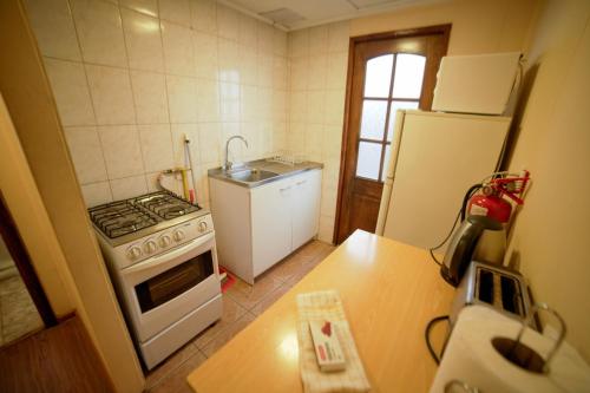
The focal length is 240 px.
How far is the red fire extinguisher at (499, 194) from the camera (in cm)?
100.5
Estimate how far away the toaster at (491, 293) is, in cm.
64.3
